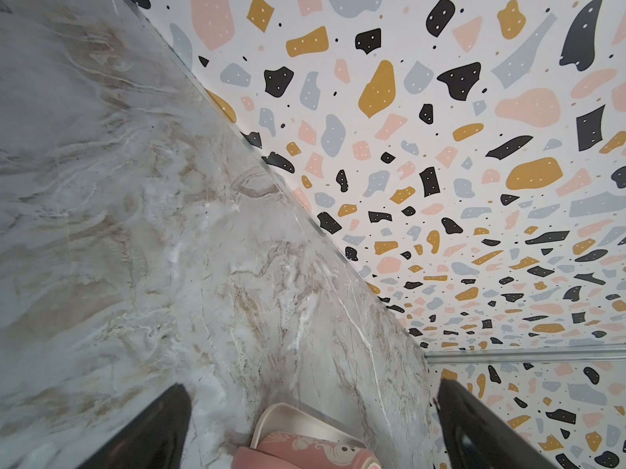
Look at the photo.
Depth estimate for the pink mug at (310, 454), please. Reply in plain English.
The z-distance from the camera to the pink mug at (310, 454) is 24.7 centimeters.
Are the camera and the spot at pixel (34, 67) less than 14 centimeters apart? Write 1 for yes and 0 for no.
0
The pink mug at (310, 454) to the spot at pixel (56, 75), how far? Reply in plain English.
In the real scene, the pink mug at (310, 454) and the spot at pixel (56, 75) are separated by 37.9 centimeters, point to point.
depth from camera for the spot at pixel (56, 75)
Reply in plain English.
The spot at pixel (56, 75) is at a depth of 22.5 centimeters.
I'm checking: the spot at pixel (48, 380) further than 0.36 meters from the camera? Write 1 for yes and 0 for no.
0
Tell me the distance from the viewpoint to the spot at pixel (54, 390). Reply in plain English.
The range from the camera to the spot at pixel (54, 390) is 17.6 centimeters.
